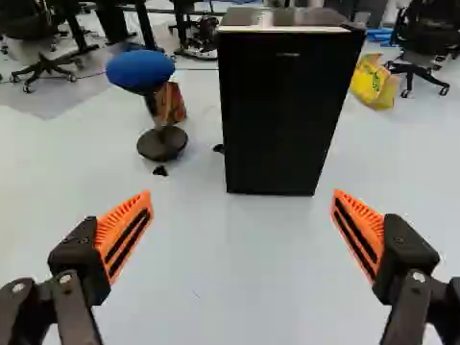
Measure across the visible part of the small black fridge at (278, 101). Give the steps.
Actual size ≈ 44.0 cm
Opposite edges: (220, 101), (343, 101)
Size in pixels = 343 - 220 = 123 px
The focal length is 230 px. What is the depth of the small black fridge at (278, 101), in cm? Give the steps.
Distance = focal length · actual size / size in pixels = 230 · 44.0 / 123 = 82.3 cm
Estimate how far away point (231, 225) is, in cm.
105.1
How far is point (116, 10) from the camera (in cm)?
301.5
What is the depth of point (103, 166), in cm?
134.3
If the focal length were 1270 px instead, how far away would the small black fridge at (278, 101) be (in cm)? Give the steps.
Distance = focal length · actual size / size in pixels = 1270 · 44.0 / 123 = 454.3 cm
